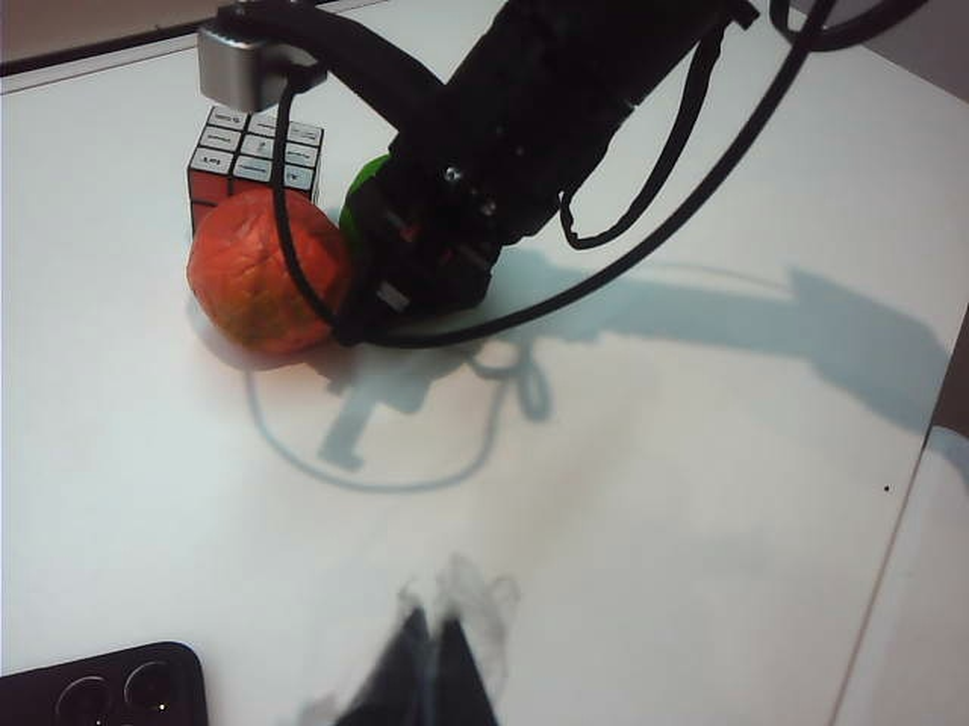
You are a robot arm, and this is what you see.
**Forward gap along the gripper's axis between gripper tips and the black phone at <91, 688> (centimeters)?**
7.8 cm

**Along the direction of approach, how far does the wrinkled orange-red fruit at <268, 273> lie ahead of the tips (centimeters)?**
20.7 cm

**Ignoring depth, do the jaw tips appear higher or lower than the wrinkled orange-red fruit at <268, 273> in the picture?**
Lower

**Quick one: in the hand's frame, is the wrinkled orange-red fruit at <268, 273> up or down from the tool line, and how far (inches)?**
Down: 1.1 in

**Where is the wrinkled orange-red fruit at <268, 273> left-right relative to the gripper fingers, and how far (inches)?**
Left: 3.5 in

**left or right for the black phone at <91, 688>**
Left

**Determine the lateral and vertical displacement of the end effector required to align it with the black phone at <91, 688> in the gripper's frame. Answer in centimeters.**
Left: 12.3 cm, then down: 12.1 cm

